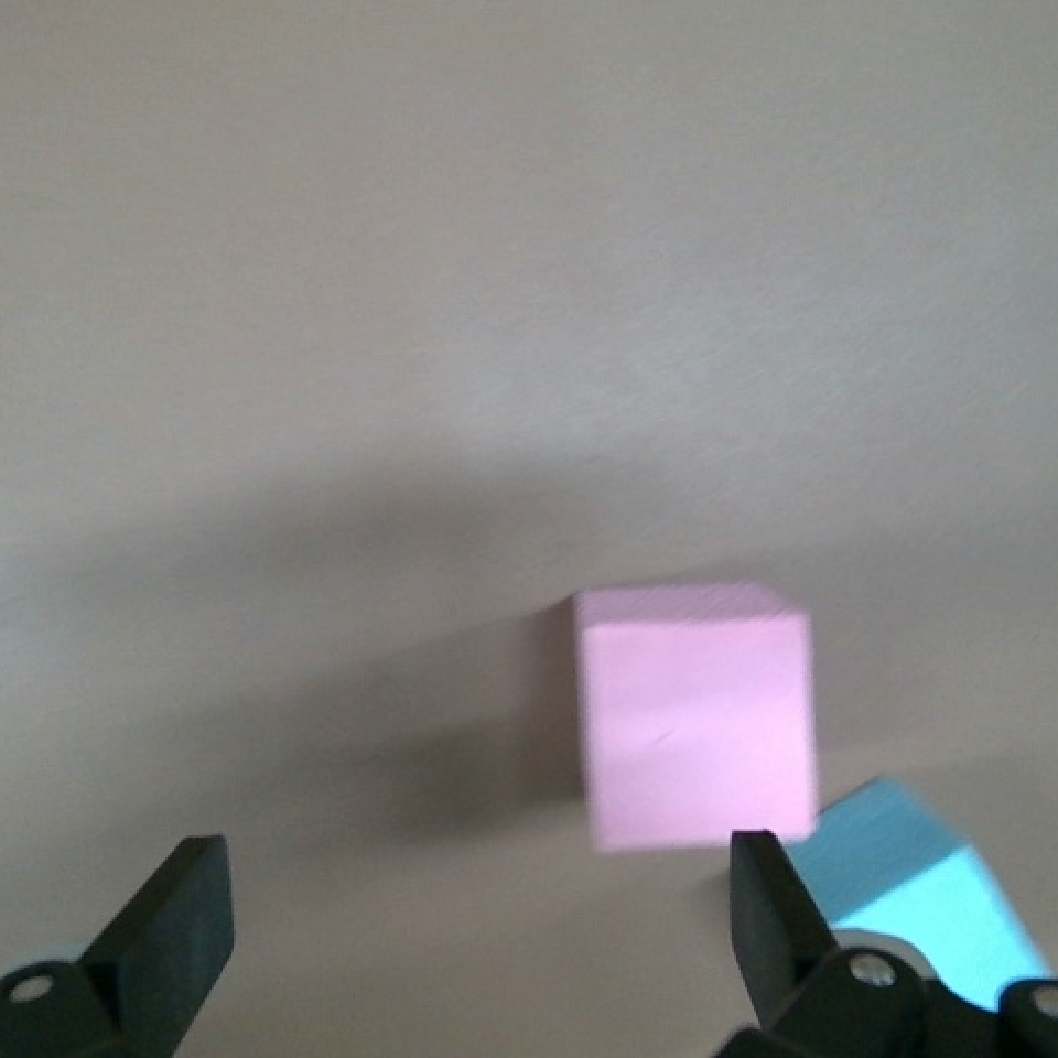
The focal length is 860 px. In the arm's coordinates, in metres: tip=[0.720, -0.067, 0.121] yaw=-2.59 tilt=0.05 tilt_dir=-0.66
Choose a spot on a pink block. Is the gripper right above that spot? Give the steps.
Pink block: at (697, 671)
Going straight down, the gripper lands at: (510, 684)
Gap right in the image ≈ 0.053 m
Gap up in the image ≈ 0.018 m
Image right, in the arm's axes = (cos(yaw), sin(yaw)) = (cos(-2.59), sin(-2.59)) = (-0.852, -0.524)
Image up, in the arm's axes = (-sin(yaw), cos(yaw)) = (0.524, -0.852)
Move = gap right × image right + gap up × image up = 0.053 × (-0.852, -0.524) + 0.018 × (0.524, -0.852) = (-0.036, -0.043) m
New position = tip + move = (0.720, -0.067) + (-0.036, -0.043) = (0.684, -0.110) m
Length of the move = √((-0.036)² + (-0.043)²) = 0.056 m
Lined up (within 0.02 m)? 0.056 ≥ 0.02, so no
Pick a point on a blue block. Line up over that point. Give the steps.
Blue block: at (882, 869)
Going straight down, the gripper lands at: (510, 684)
Gap right in the image ≈ 0.110 m
Gap up in the image ≈ -0.046 m
Image right, in the arm's axes = (cos(yaw), sin(yaw)) = (cos(-2.59), sin(-2.59)) = (-0.852, -0.524)
Image up, in the arm's axes = (-sin(yaw), cos(yaw)) = (0.524, -0.852)
Move = gap right × image right + gap up × image up = 0.110 × (-0.852, -0.524) + (-0.046) × (0.524, -0.852) = (-0.118, -0.018) m
New position = tip + move = (0.720, -0.067) + (-0.118, -0.018) = (0.602, -0.085) m
Length of the move = √((-0.118)² + (-0.018)²) = 0.119 m
Lined up before the move (within 0.02 m)? 0.119 ≥ 0.02, so no
